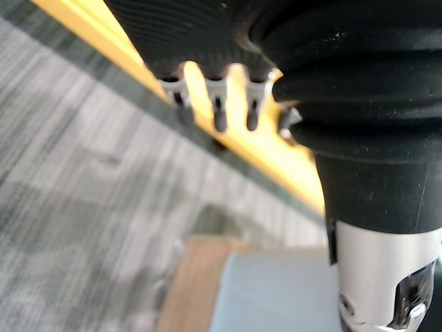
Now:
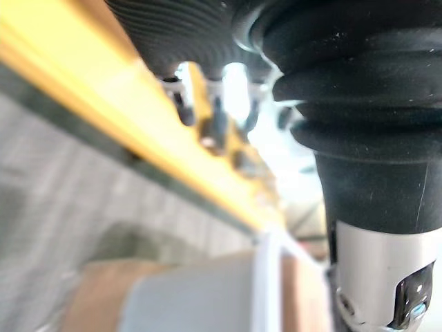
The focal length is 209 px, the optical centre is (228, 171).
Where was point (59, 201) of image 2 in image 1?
[168, 184]
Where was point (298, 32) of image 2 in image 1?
on the gripper
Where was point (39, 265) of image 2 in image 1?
[157, 233]
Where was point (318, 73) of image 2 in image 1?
on the gripper
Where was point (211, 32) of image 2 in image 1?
on the gripper
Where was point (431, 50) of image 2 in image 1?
on the gripper
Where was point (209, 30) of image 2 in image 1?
on the gripper
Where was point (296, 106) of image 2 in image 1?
on the gripper
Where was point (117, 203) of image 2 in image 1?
[207, 187]
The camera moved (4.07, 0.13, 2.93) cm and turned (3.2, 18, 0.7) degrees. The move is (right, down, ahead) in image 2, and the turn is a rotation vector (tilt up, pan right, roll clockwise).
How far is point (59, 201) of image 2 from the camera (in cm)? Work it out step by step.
Match in image 1: (168, 184)
Lens distortion: small
Corrected for the turn = (168, 184) rotated by (-3.2, -18, -0.7) degrees = (87, 200)
Shift in x = 87 - 59 = 28 px
Pixels from centre = 87 - 228 = -141 px
Depth = (focal length × move right - pixels from centre × move ahead) / shift = (209 × 4.07 - (-141) × 2.93) / 28 = (850.63 - (-413.13)) / 28 = 1263.76 / 28 = 45.1 cm
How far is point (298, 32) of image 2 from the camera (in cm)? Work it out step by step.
Match in image 1: it moves with the camera, so can't triangulate
Estimated depth ≈ 5.4 cm
